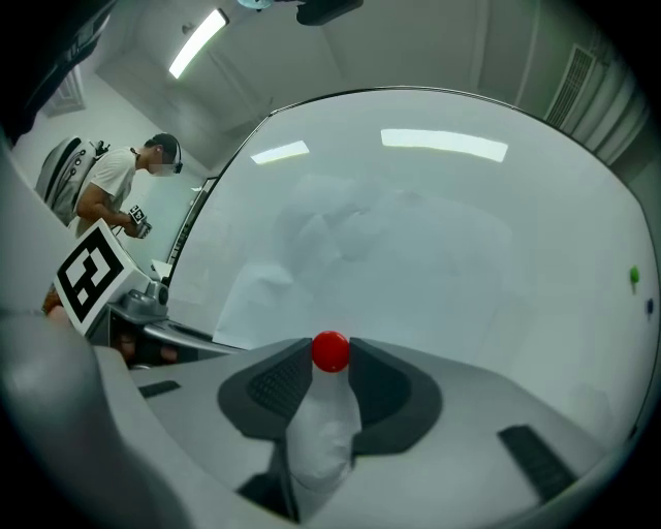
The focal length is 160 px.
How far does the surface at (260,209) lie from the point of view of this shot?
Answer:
20 cm
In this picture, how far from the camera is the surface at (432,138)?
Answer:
15 cm
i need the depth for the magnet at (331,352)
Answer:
11 cm
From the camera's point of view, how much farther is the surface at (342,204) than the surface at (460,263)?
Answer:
5 cm
